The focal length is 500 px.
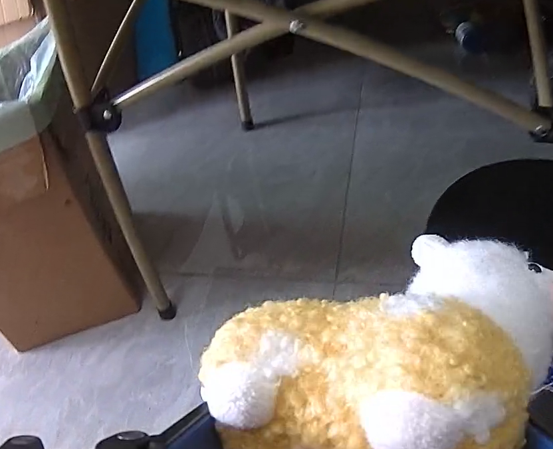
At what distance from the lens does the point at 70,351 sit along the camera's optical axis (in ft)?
2.062

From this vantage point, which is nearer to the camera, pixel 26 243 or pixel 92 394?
pixel 26 243

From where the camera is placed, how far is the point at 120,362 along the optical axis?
1.987 ft

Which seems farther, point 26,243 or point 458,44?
point 458,44

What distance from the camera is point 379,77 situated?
1024 mm

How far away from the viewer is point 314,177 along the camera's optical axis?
0.806 metres

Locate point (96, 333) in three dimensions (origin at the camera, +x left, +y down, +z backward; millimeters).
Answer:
(252, 142, -645)

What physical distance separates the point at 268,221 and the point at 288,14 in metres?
0.446

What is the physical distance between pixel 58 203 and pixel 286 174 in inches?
16.10

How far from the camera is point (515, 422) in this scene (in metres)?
0.095

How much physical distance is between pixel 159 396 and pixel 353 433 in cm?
52.0

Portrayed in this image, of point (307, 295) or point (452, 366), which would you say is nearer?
point (452, 366)

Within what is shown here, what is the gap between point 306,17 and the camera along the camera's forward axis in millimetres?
324

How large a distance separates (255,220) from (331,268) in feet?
0.497

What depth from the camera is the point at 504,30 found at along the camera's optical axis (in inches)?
44.99

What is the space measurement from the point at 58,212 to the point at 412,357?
1.635 feet

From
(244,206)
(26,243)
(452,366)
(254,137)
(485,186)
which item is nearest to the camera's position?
(452,366)

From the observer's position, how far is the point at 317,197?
77.0 cm

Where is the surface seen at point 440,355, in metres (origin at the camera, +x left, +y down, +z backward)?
(-0.033, 0.027, -0.096)

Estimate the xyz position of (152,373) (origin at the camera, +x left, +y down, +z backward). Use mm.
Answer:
(159, 179, -588)

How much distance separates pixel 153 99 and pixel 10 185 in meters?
0.665

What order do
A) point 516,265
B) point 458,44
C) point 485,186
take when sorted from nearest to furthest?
point 516,265, point 485,186, point 458,44

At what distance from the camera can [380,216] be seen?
0.724 meters
